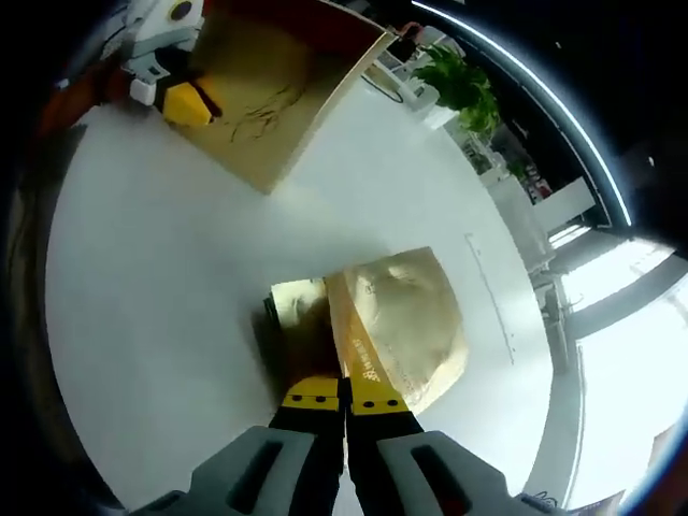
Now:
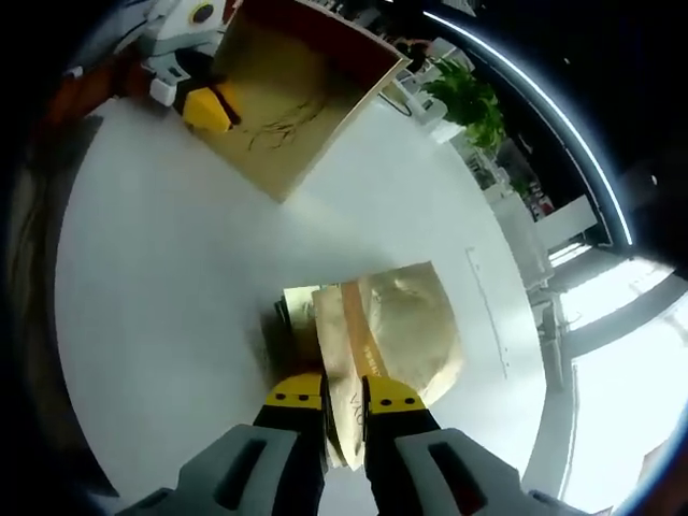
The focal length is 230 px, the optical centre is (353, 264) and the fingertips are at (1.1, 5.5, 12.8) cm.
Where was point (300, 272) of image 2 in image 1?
[290, 265]
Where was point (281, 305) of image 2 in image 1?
[269, 303]
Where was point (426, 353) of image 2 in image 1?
[426, 344]
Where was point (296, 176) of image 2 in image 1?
[281, 167]
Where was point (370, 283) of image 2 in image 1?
[360, 272]
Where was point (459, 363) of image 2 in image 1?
[465, 353]
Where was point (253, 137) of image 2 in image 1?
[234, 128]
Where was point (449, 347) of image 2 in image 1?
[453, 337]
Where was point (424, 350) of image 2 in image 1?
[424, 341]
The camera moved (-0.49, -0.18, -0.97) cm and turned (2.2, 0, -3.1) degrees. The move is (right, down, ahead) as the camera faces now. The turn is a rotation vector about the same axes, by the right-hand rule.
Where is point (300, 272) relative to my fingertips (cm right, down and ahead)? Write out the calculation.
In image 1: (290, 265)
Lens distortion: small
With the camera's turn undone = (290, 265) rotated by (-2.2, 0, 3.1) degrees = (290, 270)
Shift in x = 290 - 300 = -10 px
Pixels from centre = 290 - 353 = -63 px
Depth = (focal length · move right - pixels from centre · move ahead) / shift = (230 · (-0.49) - (-63) · (-0.97)) / (-10) = (-112.7 - 61.11) / (-10) = -173.81 / (-10) = 17.4 cm
Right of the camera = (x - centre x) · depth / focal length = (300 - 353) · 17.4 / 230 = -4.0 cm
Down from the camera = (y - centre y) · depth / focal length = (272 - 264) · 17.4 / 230 = 0.6 cm
Offset = (right, down, depth) - fingertips = (-4.0, 0.6, 17.4) - (1.1, 5.5, 12.8) = (-5.1, -4.9, 4.6) cm
Between the fingers? no
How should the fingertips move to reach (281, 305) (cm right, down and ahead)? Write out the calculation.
In image 1: (269, 303)
Lens distortion: small
With the camera's turn undone = (269, 303) rotated by (-2.2, 0, 3.1) degrees = (266, 307)
Shift in x = 266 - 281 = -15 px
Pixels from centre = 266 - 353 = -87 px
Depth = (focal length · move right - pixels from centre · move ahead) / shift = (230 · (-0.49) - (-87) · (-0.97)) / (-15) = (-112.7 - 84.39) / (-15) = -197.09 / (-15) = 13.1 cm
Right of the camera ≈ -4.3 cm
Down from the camera ≈ 2.5 cm
Offset = (right, down, depth) - fingertips = (-4.3, 2.5, 13.1) - (1.1, 5.5, 12.8) = (-5.4, -3.0, 0.3) cm
Between the fingers? no
